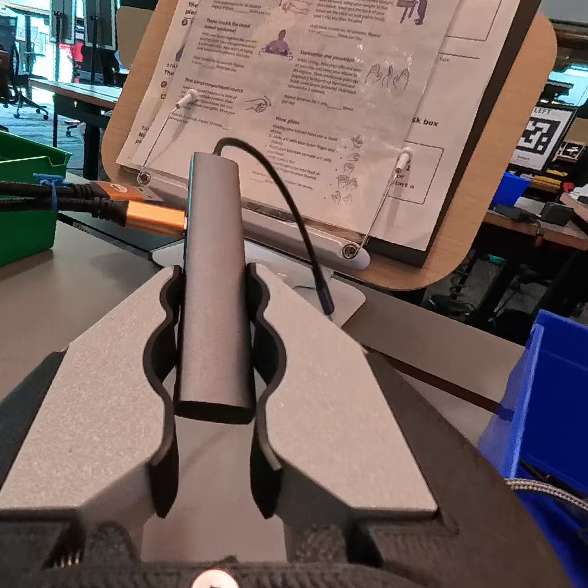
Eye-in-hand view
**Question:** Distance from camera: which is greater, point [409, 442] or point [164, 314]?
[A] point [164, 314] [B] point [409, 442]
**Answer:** A

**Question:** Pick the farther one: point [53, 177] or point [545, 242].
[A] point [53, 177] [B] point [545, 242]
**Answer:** B

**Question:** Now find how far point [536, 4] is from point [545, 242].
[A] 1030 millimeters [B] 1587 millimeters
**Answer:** B

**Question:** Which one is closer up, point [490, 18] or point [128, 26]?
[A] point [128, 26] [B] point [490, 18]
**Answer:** B

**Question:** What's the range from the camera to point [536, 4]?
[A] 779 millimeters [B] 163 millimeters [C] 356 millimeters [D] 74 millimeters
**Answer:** C

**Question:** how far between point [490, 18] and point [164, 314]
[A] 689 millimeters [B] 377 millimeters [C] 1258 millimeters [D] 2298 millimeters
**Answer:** B

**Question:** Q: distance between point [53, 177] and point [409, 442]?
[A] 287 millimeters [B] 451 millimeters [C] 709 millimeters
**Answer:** A

